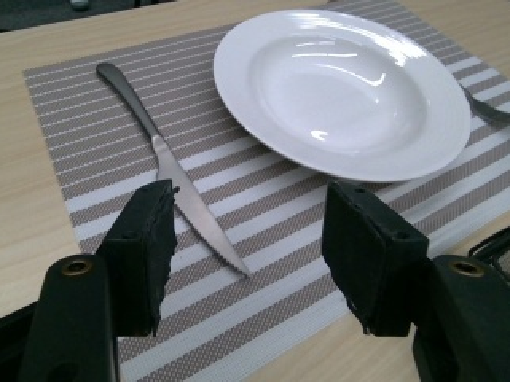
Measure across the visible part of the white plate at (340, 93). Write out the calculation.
True span ≈ 20.6 cm
Opposite edges: (215, 53), (468, 137)
Apparent span = √((468 − 215)² + (137 − 53)²) = 267 px
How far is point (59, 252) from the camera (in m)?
0.215
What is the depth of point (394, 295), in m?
0.075
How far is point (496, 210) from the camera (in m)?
0.267
